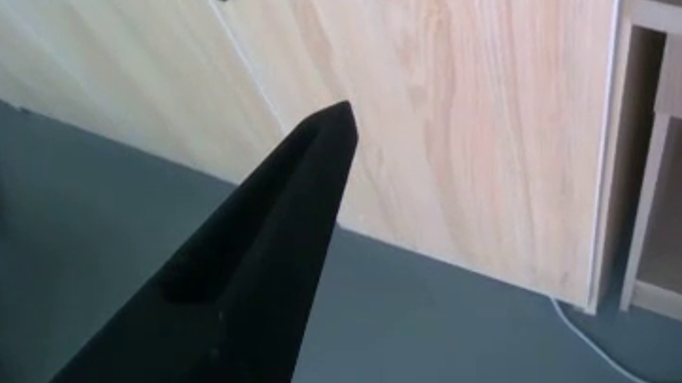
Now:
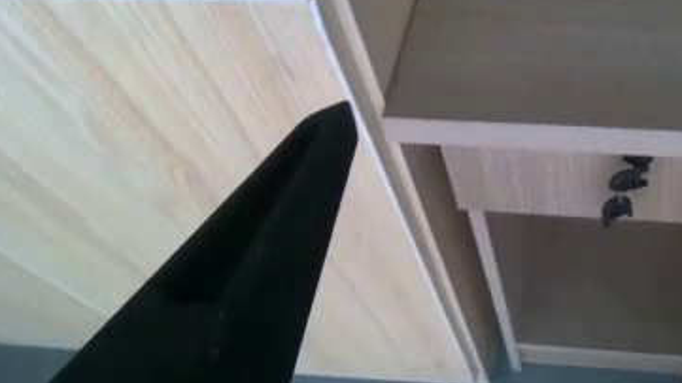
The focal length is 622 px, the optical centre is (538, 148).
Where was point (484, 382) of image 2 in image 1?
[593, 310]
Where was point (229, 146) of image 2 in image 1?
[490, 0]
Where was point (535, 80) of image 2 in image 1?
out of view
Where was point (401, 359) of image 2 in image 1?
[532, 261]
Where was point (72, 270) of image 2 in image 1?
[294, 105]
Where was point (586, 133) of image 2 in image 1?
out of view
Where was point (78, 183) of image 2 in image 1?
[345, 16]
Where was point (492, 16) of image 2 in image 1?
out of view
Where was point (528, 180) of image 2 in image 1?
out of view
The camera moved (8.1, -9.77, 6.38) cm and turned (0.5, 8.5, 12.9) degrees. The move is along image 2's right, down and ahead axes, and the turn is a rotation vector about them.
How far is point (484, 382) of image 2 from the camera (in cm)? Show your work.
Same point in image 1: (593, 310)
Lens distortion: small
Corrected for the turn = (593, 310) rotated by (-0.5, -8.5, -12.9) degrees = (537, 309)
Disparity in y = 309 - 382 = -73 px
Pixels from centre = 309 - 148 = 161 px
Depth = (focal length * move down - pixels from centre * move ahead) / disparity = (622 * (-9.77) - 161 * 6.38) / (-73) = (-6076.94 - 1027.18) / (-73) = -7104.12 / (-73) = 97.3 cm
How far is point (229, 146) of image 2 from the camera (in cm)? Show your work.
Same point in image 1: (490, 0)
Lens distortion: small
Corrected for the turn = (490, 0) rotated by (-0.5, -8.5, -12.9) degrees = (364, 27)
Disparity in x = 364 - 229 = 135 px
Pixels from centre = 364 - 538 = -174 px
Depth = (focal length * move right - pixels from centre * move ahead) / disparity = (622 * 8.1 - (-174) * 6.38) / 135 = (5038.2 - (-1110.12)) / 135 = 6148.32 / 135 = 45.5 cm
